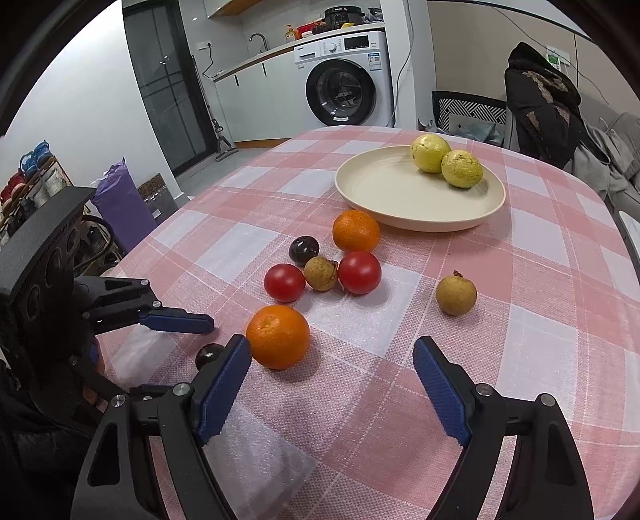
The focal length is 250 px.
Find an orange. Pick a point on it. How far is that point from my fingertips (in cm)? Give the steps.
Where the fingertips would meet: at (333, 343), depth ≈ 12.9 cm
Orange: at (279, 335), depth ≈ 13.5 cm
Forward = object depth - fingertip depth = 13.5 - 12.9 = 0.6 cm
Right of the fingertips ≈ -3.1 cm
Down from the fingertips ≈ -0.3 cm
Distance = √(forward² + right² + down²) = √(0.6² + (-3.1)² + (-0.3)²) = 3.2 cm
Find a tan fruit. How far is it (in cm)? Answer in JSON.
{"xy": [456, 295], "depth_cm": 14.1}
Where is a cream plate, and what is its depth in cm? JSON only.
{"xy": [381, 181], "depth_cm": 29.0}
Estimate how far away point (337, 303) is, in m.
0.181
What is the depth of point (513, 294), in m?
0.155
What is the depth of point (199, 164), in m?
2.060
